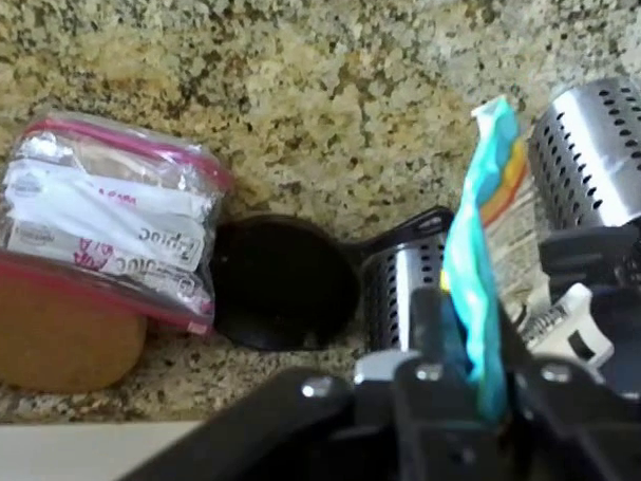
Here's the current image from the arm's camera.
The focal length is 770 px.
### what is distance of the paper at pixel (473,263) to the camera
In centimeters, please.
About 15.0 centimeters.

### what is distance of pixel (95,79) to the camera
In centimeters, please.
About 62.8 centimeters.

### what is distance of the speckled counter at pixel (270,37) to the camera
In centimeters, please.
About 60.2 centimeters.

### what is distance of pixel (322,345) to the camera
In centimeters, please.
About 75.1 centimeters.

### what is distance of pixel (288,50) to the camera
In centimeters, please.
About 60.7 centimeters.

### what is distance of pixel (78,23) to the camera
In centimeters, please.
About 60.2 centimeters.

